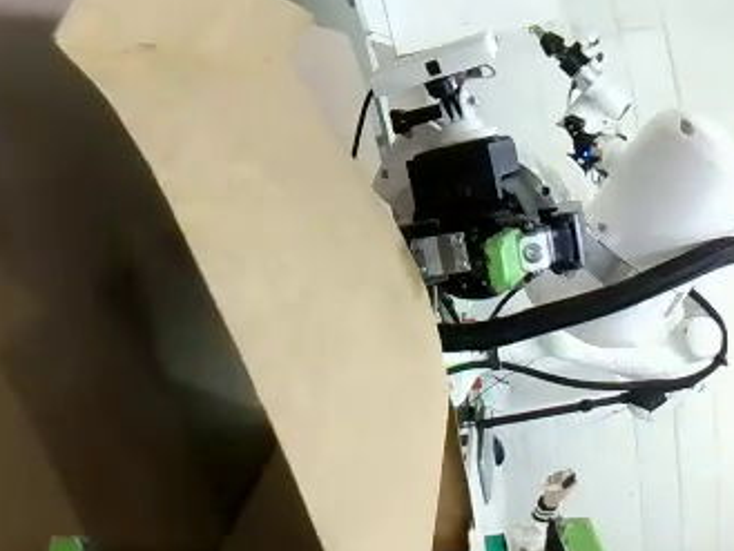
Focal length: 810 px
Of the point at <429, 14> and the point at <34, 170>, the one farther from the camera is the point at <429, 14>.
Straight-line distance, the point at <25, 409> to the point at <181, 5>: 11.5 cm.
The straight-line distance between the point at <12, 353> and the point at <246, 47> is 12.3 cm.
